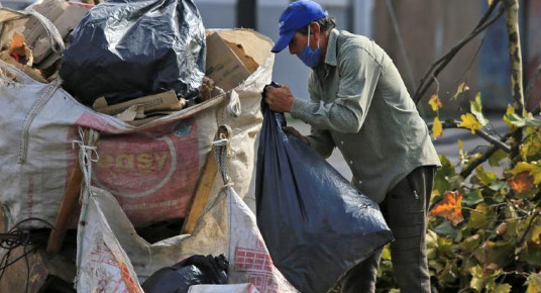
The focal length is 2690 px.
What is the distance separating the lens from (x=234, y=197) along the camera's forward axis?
34.0ft

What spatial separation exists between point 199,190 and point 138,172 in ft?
1.19

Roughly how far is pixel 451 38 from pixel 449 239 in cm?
2063

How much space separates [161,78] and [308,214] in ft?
2.61

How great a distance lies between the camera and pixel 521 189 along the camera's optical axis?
12.2 m

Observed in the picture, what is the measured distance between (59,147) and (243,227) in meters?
0.83

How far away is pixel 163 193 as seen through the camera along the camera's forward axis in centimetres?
1055

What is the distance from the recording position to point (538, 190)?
1252 cm

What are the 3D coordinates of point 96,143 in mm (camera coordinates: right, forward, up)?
(-665, 10281, 10)

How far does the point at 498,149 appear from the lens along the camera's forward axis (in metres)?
13.2

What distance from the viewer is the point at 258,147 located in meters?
10.9

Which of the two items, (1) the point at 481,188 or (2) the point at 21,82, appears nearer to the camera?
(2) the point at 21,82

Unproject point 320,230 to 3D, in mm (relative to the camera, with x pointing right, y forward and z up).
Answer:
(191, 10289, -322)

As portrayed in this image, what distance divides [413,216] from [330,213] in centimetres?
81

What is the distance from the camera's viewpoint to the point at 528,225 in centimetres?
1206

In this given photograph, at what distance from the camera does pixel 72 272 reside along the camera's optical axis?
10.6 meters

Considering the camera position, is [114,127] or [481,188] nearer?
[114,127]

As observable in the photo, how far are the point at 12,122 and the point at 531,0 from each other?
71.1ft

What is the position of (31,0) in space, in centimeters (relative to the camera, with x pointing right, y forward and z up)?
(-178, 2006, 109)

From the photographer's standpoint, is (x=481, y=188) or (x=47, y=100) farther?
(x=481, y=188)

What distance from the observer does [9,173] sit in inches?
420
